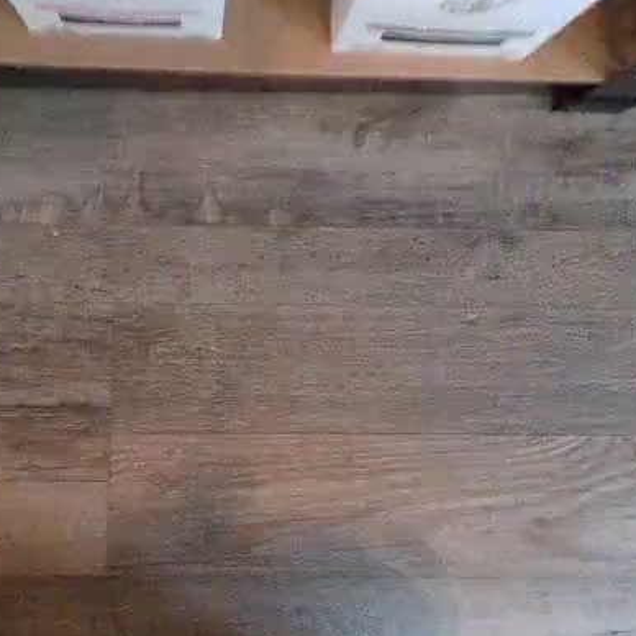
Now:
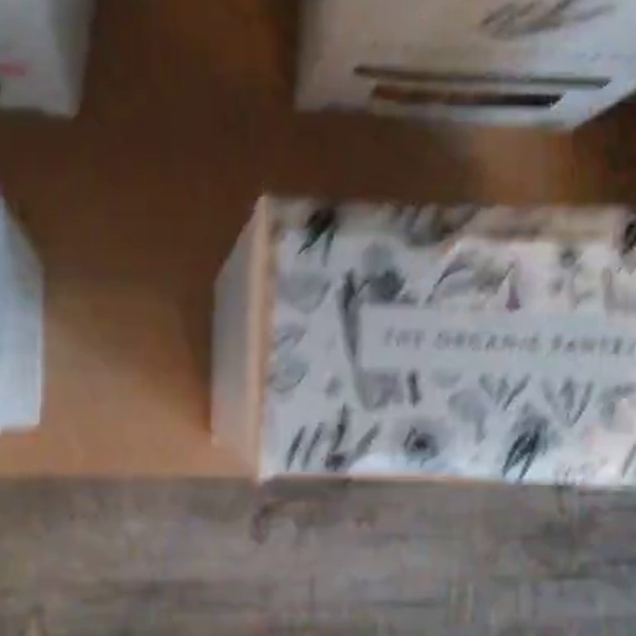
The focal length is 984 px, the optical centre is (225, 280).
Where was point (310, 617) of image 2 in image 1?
[391, 195]
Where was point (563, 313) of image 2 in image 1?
out of view
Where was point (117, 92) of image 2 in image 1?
out of view
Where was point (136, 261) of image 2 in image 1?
out of view
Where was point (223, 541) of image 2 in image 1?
[334, 145]
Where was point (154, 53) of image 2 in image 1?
out of view
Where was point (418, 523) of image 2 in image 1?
[468, 137]
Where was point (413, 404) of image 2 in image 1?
out of view
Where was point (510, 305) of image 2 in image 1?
out of view
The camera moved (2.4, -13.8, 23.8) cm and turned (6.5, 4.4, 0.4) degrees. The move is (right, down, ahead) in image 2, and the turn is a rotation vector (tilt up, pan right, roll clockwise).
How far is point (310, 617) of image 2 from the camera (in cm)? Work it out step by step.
Match in image 1: (391, 195)
Lens distortion: small
With the camera's turn undone = (391, 195) rotated by (-6.5, -4.4, -0.4) degrees = (313, 306)
Shift in y = 306 - 617 = -311 px
Pixels from centre = 306 - 280 = 26 px
Depth = (focal length × move down - pixels from centre × move ahead) / shift = (984 × (-13.8) - 26 × 23.8) / (-311) = (-13579.2 - 618.8) / (-311) = -14198 / (-311) = 45.7 cm
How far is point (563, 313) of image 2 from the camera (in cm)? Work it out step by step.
Match in image 1: out of view, so can't triangulate
Depth by eye ≈ 22.1 cm
